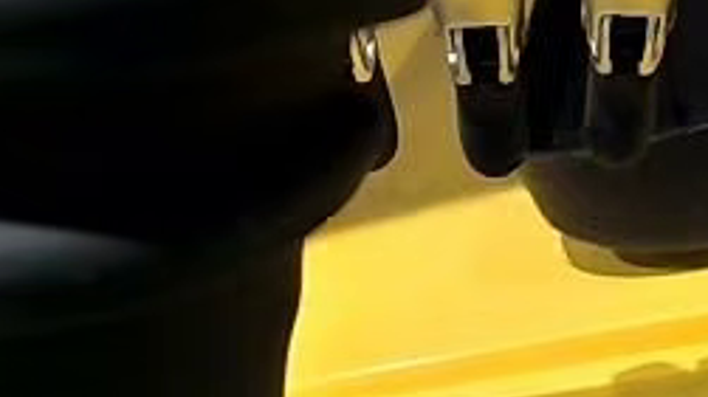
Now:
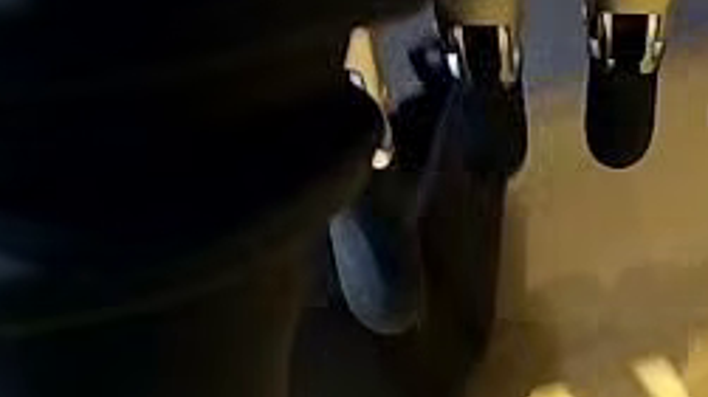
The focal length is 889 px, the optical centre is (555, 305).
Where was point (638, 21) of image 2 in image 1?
on the gripper
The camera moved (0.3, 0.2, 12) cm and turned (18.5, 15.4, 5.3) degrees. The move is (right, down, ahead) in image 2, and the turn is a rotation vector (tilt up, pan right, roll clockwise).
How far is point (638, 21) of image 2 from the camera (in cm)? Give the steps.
Same point in image 1: it moves with the camera, so can't triangulate
Estimated depth: about 15.1 cm
